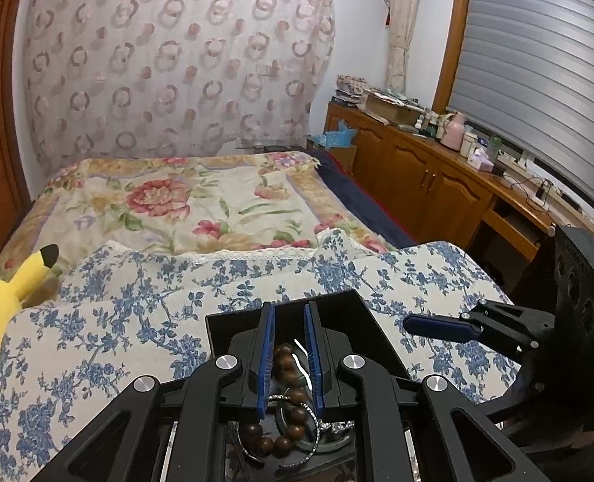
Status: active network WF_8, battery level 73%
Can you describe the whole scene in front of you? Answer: I'm looking into a bedroom, with a bed under a floral cover and a patterned curtain behind it. Close to me, a black box holding brown beads and bracelet-like loops sits by a blue and white floral cloth, with my gripper's jaws in front of it. Along the right side are wooden cabinets with assorted items on top, beneath a window covered by a grey blind.
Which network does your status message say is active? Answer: The active network is WF_8.
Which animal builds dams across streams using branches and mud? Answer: Beavers build dams across streams using branches and mud.
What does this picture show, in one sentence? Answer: It shows my gripper in front of a dark open container of beaded jewellery, in a bedroom with floral fabrics and wooden furniture.
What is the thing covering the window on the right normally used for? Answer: Blocking light and giving privacy.
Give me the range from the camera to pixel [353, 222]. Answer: 38.0 inches.
